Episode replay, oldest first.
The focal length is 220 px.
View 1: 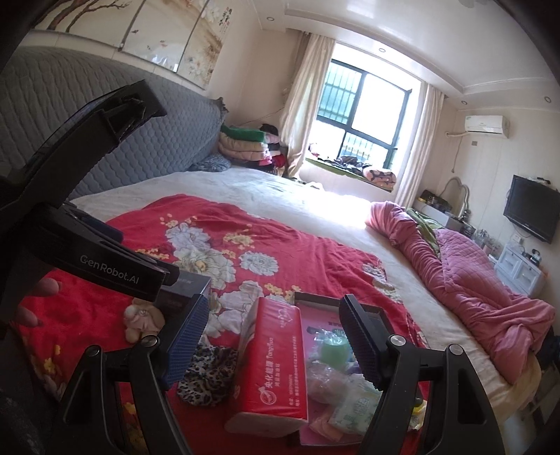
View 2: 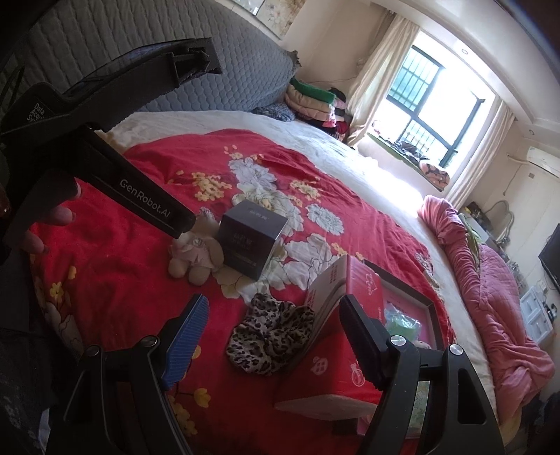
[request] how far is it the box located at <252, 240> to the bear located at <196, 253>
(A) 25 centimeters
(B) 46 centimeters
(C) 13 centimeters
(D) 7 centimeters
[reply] D
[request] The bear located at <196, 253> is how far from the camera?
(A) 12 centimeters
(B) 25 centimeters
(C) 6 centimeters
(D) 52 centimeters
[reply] B
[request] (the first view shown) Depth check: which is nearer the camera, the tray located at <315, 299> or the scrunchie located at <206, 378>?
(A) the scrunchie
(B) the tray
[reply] A
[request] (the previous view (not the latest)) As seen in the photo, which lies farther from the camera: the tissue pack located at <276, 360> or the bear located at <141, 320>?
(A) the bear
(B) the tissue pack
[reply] A
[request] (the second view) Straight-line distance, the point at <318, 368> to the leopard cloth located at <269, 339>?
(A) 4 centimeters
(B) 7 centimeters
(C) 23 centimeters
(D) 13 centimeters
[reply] B
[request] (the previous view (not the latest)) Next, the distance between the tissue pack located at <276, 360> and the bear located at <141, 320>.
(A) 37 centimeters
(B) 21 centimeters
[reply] B
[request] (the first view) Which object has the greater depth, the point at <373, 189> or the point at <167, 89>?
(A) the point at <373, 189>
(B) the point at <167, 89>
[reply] A
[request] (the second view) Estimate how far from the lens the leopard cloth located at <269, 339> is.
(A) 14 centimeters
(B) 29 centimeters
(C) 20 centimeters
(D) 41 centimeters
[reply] C
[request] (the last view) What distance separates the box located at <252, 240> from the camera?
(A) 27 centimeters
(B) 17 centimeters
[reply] A
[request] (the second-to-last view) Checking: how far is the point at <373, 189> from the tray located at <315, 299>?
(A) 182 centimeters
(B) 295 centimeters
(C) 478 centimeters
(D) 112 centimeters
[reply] B
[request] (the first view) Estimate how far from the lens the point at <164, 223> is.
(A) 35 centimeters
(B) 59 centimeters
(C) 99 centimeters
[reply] B
